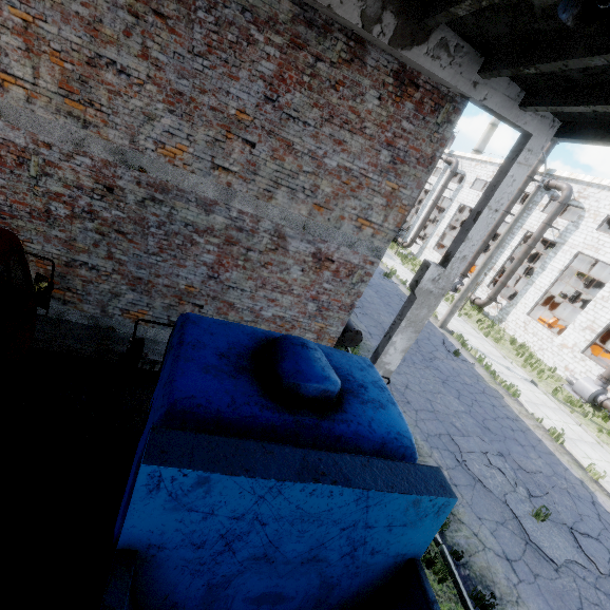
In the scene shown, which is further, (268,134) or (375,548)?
(268,134)

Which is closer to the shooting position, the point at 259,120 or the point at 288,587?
the point at 288,587

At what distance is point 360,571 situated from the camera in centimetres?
320

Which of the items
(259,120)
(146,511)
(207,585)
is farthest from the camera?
(259,120)

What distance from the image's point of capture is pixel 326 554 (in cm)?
299

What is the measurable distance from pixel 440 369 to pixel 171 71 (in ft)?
46.6

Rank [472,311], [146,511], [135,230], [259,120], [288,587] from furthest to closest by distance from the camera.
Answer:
[472,311]
[135,230]
[259,120]
[288,587]
[146,511]

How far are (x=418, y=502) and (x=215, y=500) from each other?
1.81 m

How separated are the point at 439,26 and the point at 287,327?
19.8ft

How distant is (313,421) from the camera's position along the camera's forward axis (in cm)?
334

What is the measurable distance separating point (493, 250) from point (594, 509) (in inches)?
468

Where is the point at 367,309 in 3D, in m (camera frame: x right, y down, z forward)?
(3.26, 0.26, 17.81)

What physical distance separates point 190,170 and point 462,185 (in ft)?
116

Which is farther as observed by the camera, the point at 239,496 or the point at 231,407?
the point at 231,407

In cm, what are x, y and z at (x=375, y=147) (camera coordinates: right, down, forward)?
(132, -299, 650)

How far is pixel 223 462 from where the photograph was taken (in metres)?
2.47

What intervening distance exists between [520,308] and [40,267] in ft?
93.2

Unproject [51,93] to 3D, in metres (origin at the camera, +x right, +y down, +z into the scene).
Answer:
(-3.97, -3.30, 5.18)

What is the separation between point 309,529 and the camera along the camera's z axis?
9.27ft

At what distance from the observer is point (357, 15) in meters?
4.85

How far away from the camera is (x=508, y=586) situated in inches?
277

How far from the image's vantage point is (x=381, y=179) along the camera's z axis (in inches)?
269

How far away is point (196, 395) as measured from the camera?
2.98 meters
